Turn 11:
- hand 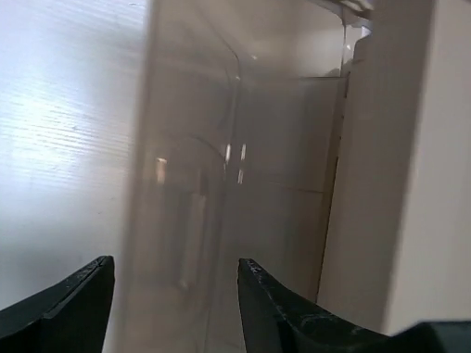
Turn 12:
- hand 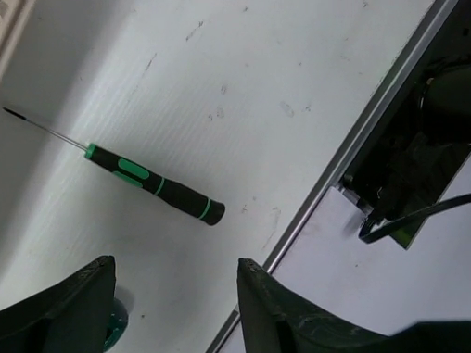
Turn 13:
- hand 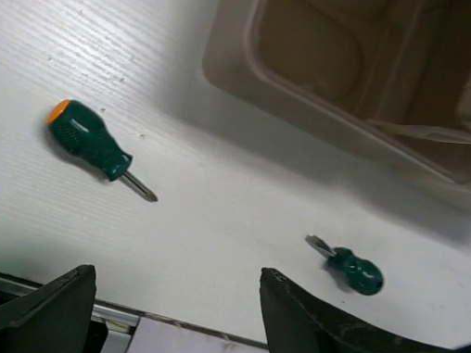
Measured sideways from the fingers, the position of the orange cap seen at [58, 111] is eight centimetres left.
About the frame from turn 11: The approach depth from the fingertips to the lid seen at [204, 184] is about twenty-two centimetres.
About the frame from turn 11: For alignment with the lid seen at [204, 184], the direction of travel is right.
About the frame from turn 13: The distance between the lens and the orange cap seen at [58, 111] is twenty-two centimetres.
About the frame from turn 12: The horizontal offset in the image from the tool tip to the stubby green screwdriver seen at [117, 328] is four centimetres left.
